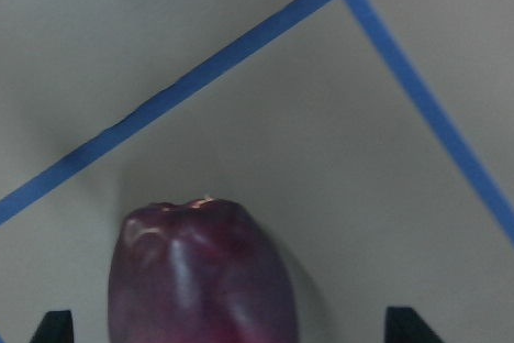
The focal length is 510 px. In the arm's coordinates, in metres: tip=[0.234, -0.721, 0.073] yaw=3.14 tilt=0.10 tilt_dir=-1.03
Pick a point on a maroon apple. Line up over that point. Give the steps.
Maroon apple: pixel (203, 324)
Where the gripper would land: (223, 280)
Offset right in the picture ≈ -0.008 m
Offset up in the picture ≈ -0.016 m
Picture right, in the arm's axes = (cos(yaw), sin(yaw)) = (cos(3.14), sin(3.14)) = (-1.000, 0.002)
Picture up, in the arm's axes = (-sin(yaw), cos(yaw)) = (-0.002, -1.000)
Move = offset right × picture right + offset up × picture up = -0.008 × (-1.000, 0.002) + (-0.016) × (-0.002, -1.000) = (0.008, 0.016) m
Goal = tip + move = (0.234, -0.721) + (0.008, 0.016) = (0.242, -0.705) m
Length of the move = √(0.008² + 0.016²) = 0.018 m
Already lined up (within 0.02 m)? 0.018 < 0.02, so yes
